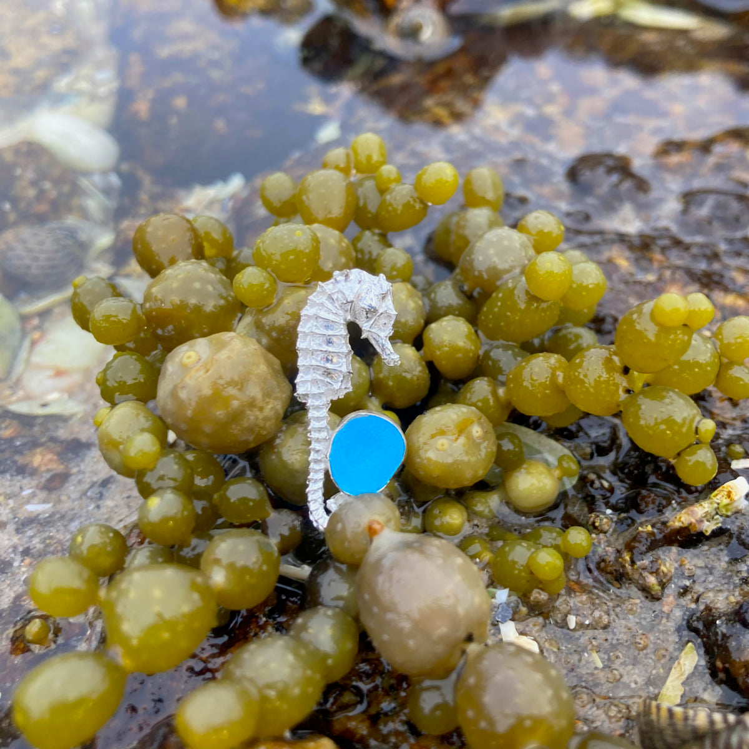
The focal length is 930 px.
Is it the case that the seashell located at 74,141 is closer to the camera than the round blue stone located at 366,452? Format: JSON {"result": false}
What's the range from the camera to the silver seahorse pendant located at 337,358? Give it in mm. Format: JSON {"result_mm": 131}
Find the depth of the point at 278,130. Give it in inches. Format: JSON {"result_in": 9.3}
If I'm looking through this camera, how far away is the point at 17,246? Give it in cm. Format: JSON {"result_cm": 21.6}
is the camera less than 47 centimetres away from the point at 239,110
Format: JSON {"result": true}
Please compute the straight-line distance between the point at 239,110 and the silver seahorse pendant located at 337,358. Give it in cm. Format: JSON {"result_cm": 13.5}
